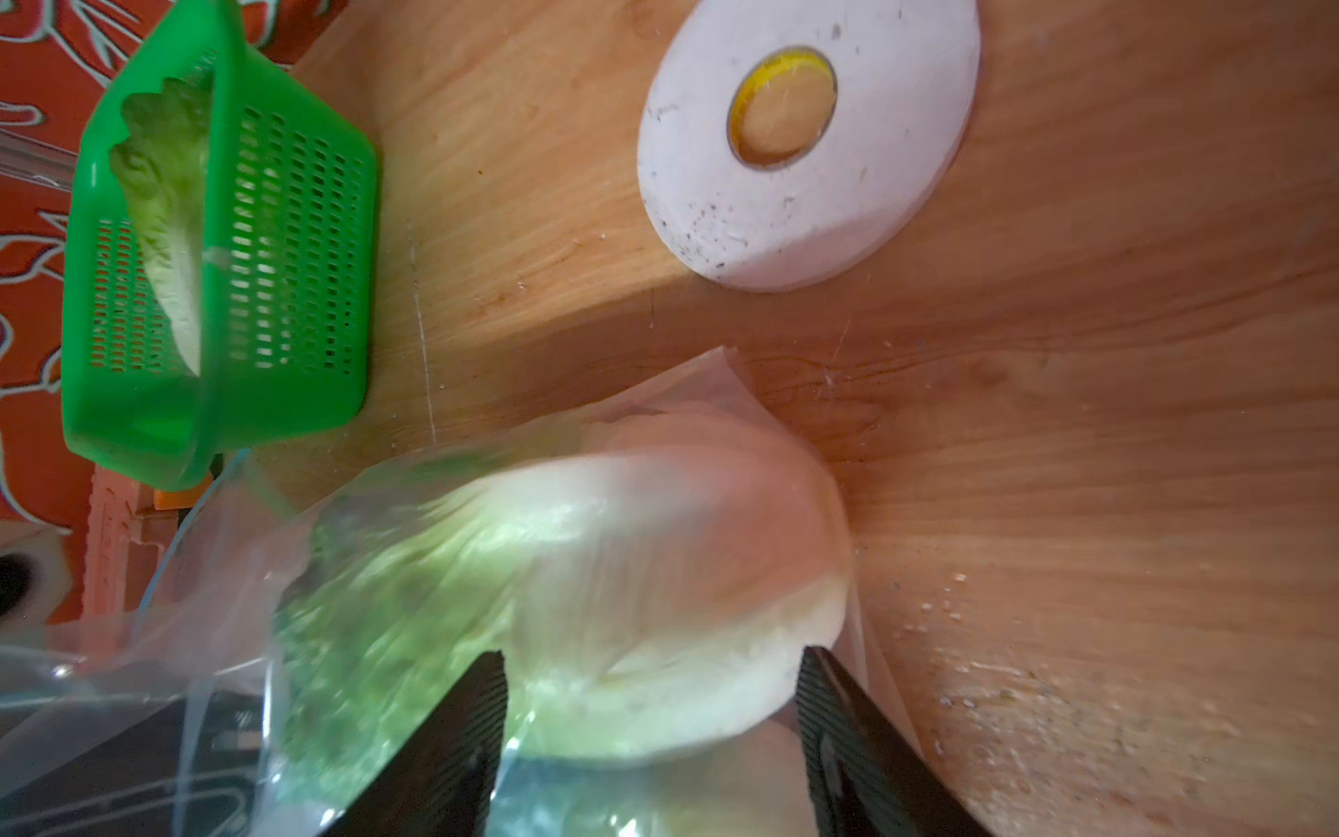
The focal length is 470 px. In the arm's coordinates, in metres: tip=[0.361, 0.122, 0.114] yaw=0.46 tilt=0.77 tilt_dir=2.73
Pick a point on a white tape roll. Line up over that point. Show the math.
White tape roll: pixel (774, 228)
Where the gripper would land: (791, 578)
Offset right in the picture ~ 0.000 m
Offset up in the picture ~ 0.120 m
Picture right, in the arm's axes = (cos(yaw), sin(yaw)) = (cos(0.46), sin(0.46)) = (0.896, 0.444)
Picture up, in the arm's axes = (-sin(yaw), cos(yaw)) = (-0.444, 0.896)
Move = offset right * picture right + offset up * picture up = 0.000 * (0.896, 0.444) + 0.120 * (-0.444, 0.896) = (-0.053, 0.108) m
New position = tip + move = (0.361, 0.122) + (-0.053, 0.108) = (0.308, 0.230) m
Distance to move = sqrt((-0.053)**2 + 0.108**2) = 0.120 m
Already lined up (within 0.02 m)? 0.120 >= 0.02, so no
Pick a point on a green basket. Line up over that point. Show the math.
Green basket: pixel (290, 187)
Where the gripper would land: (791, 578)
Offset right in the picture ~ -0.271 m
Offset up in the picture ~ 0.188 m
Picture right, in the arm's axes = (cos(yaw), sin(yaw)) = (cos(0.46), sin(0.46)) = (0.896, 0.444)
Picture up, in the arm's axes = (-sin(yaw), cos(yaw)) = (-0.444, 0.896)
Move = offset right * picture right + offset up * picture up = -0.271 * (0.896, 0.444) + 0.188 * (-0.444, 0.896) = (-0.326, 0.048) m
New position = tip + move = (0.361, 0.122) + (-0.326, 0.048) = (0.035, 0.170) m
Distance to move = sqrt((-0.326)**2 + 0.048**2) = 0.330 m
Already lined up (within 0.02 m)? 0.330 >= 0.02, so no
